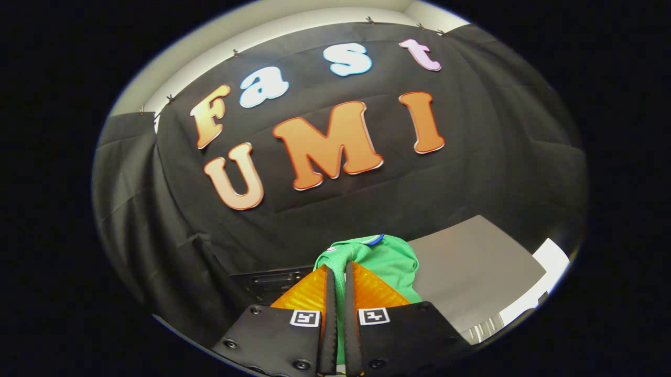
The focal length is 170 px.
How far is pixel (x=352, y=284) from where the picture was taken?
It's roughly 93 mm from the lens.
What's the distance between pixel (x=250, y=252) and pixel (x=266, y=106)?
Roughly 835 mm.
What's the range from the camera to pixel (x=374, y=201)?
About 701 mm from the camera.
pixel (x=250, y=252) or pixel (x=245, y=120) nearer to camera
pixel (x=245, y=120)
